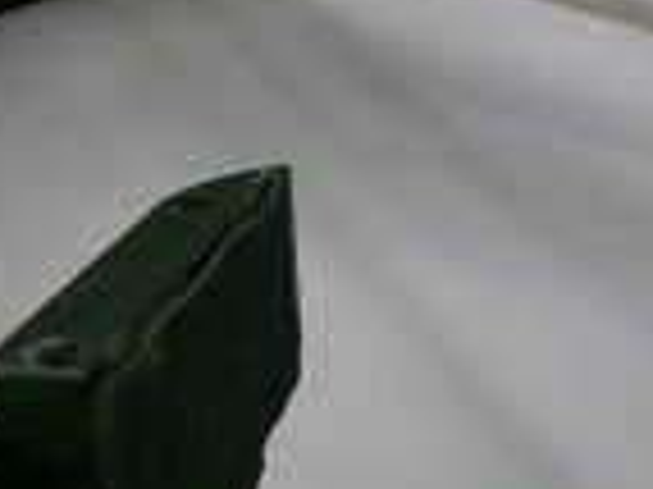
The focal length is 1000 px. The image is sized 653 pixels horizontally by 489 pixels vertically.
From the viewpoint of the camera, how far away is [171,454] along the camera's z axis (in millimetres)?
78

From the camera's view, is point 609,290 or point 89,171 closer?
point 609,290

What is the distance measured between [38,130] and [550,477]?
0.225 m

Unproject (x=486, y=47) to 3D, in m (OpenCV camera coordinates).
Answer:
(0.058, -0.071, 0.356)

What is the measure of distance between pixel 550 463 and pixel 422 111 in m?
0.143

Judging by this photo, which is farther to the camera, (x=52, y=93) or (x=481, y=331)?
(x=52, y=93)

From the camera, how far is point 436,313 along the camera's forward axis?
273 mm

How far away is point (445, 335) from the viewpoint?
266mm

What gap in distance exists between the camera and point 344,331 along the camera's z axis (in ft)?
0.902

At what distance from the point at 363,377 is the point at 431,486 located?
38 mm

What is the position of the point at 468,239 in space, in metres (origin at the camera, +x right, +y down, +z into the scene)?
(0.041, -0.001, 0.289)

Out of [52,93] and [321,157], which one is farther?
[52,93]

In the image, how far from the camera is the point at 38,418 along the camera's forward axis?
0.233ft

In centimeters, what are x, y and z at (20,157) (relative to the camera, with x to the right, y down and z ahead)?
(-9.8, -3.0, 36.1)

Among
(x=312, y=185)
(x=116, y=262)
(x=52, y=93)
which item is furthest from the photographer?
(x=52, y=93)

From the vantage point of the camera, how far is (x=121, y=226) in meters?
0.326

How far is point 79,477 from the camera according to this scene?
72 mm

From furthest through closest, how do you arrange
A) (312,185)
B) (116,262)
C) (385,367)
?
(312,185)
(385,367)
(116,262)

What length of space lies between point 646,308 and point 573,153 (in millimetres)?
68

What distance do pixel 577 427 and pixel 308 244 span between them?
0.102 m

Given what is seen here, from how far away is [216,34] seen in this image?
396 mm

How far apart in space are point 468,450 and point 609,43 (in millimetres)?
172

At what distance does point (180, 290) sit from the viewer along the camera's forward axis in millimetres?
79
